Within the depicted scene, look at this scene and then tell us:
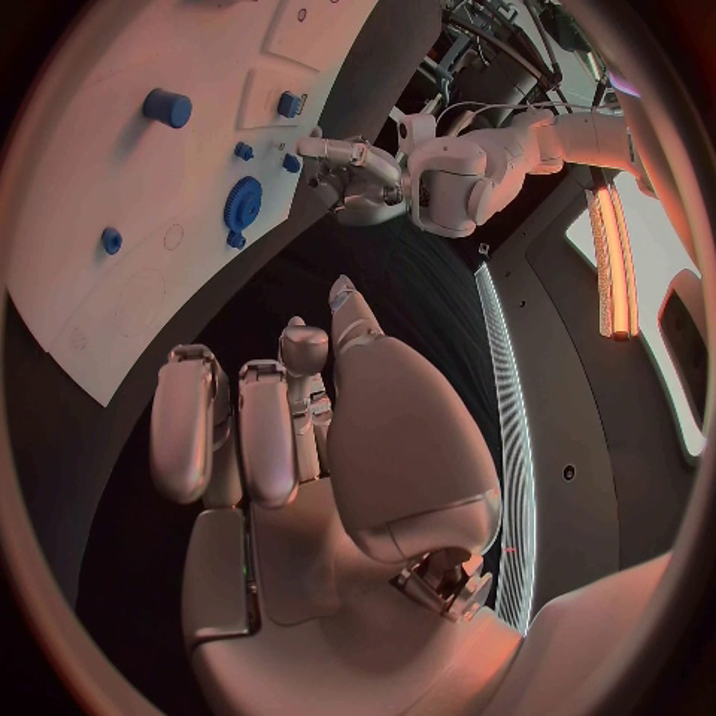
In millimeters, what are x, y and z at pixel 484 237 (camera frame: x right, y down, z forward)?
(2021, -1467, 2490)

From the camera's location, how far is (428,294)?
136.9cm

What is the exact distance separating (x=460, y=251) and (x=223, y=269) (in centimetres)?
321.4

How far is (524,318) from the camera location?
1.540 m

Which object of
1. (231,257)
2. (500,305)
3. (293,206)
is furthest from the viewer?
(500,305)

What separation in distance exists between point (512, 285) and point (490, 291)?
0.359 m

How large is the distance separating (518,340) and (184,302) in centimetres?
218.9

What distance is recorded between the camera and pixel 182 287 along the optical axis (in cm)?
18.7

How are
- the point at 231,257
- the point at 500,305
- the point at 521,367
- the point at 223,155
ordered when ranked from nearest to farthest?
1. the point at 223,155
2. the point at 231,257
3. the point at 521,367
4. the point at 500,305

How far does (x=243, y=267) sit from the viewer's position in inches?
12.87

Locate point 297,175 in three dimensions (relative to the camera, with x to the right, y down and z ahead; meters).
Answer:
(-0.094, -0.253, 0.288)

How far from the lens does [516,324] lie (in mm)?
1598

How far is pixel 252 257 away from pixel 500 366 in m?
1.982

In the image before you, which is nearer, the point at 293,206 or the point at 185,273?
the point at 185,273

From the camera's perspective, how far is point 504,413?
1276 mm

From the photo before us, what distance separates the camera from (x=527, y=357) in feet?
4.361

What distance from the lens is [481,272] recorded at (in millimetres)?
2654

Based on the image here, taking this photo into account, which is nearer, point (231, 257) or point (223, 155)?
point (223, 155)

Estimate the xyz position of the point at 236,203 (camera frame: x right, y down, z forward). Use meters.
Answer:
(-0.134, -0.144, 0.186)

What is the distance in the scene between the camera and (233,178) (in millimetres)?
168

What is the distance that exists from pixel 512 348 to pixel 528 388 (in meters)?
0.440

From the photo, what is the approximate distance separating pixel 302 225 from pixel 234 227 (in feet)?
1.005

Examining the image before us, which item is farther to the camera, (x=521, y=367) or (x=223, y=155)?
(x=521, y=367)
